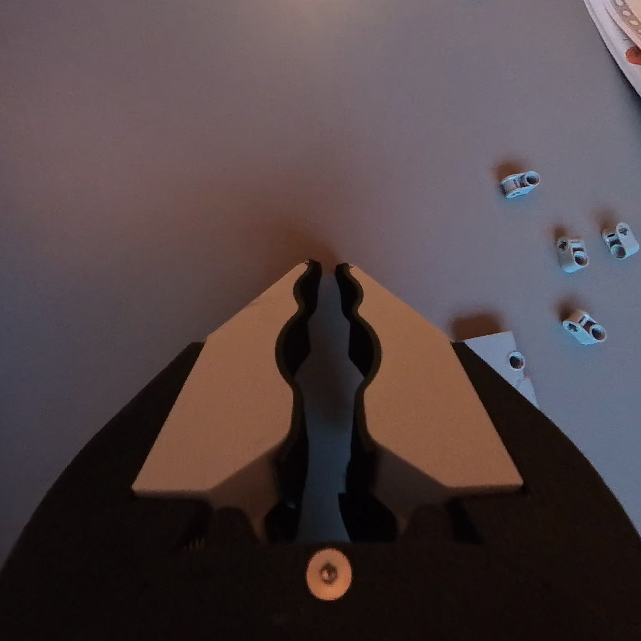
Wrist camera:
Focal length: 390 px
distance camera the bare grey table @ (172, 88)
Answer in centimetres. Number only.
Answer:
16.1
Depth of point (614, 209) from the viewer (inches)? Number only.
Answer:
7.0
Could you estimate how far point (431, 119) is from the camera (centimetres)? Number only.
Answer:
17.4
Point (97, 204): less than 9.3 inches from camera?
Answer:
yes
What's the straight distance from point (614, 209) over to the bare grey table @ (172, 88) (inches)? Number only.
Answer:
8.1
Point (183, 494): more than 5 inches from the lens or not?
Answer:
no
